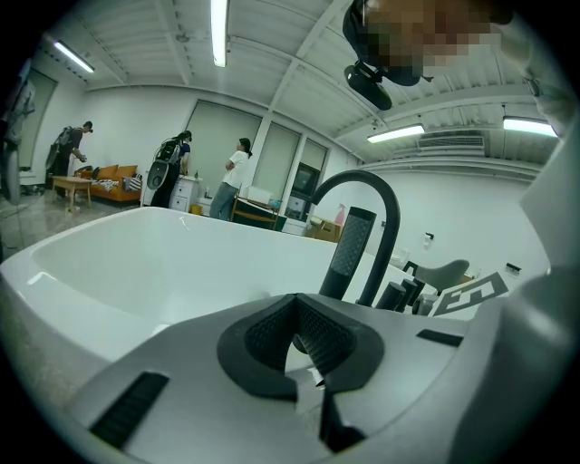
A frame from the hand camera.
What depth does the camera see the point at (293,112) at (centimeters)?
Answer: Around 243.5 cm.
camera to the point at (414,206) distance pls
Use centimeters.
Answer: I'd estimate 238.6 cm.
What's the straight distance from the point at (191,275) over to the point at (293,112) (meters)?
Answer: Somewhere around 3.343 m.
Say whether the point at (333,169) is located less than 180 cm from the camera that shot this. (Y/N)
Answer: N.
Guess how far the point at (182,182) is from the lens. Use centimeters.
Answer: I'd estimate 183.9 cm.
